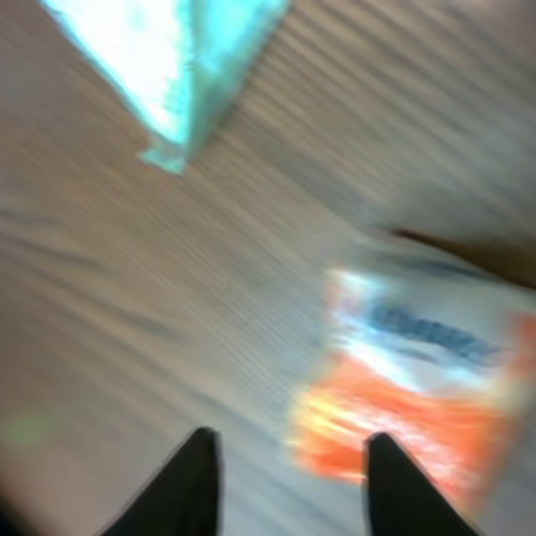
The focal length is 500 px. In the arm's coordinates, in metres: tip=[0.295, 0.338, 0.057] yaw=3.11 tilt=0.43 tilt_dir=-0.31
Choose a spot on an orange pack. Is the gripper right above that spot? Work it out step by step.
Orange pack: pixel (443, 336)
Going straight down, the gripper lands at: (362, 370)
Offset right in the picture ≈ 0.019 m
Offset up in the picture ≈ 0.013 m
Picture right, in the arm's axes = (cos(yaw), sin(yaw)) = (cos(3.11), sin(3.11)) = (-1.000, 0.032)
Picture up, in the arm's axes = (-sin(yaw), cos(yaw)) = (-0.032, -1.000)
Move = offset right * picture right + offset up * picture up = 0.019 * (-1.000, 0.032) + 0.013 * (-0.032, -1.000) = (-0.019, -0.012) m
Target = tip + move = (0.295, 0.338) + (-0.019, -0.012) = (0.276, 0.326) m
Length of the move = sqrt((-0.019)^2 + (-0.012)^2) = 0.022 m
Lined up (within 0.02 m)? 0.022 >= 0.02, so no
